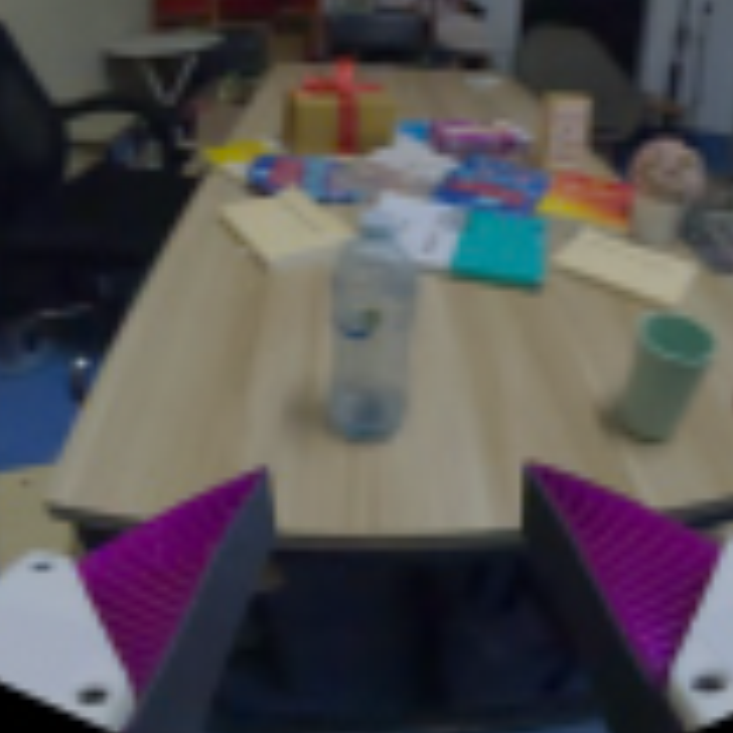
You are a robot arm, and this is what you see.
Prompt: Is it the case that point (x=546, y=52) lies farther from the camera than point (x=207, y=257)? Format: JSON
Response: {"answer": true}

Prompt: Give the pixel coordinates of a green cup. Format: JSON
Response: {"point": [666, 370]}

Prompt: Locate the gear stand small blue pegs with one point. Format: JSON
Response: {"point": null}

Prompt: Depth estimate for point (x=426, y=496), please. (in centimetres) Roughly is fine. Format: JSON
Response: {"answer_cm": 53}

